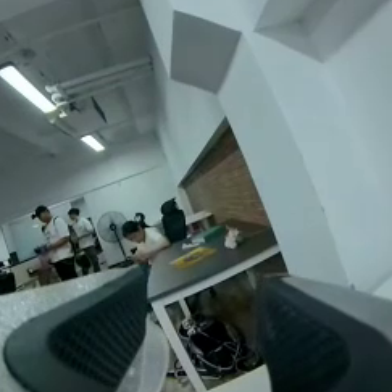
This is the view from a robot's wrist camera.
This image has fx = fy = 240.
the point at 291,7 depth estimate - 0.48 metres
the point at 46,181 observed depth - 4.93 metres
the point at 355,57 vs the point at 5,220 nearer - the point at 355,57
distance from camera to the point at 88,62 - 2.85 metres
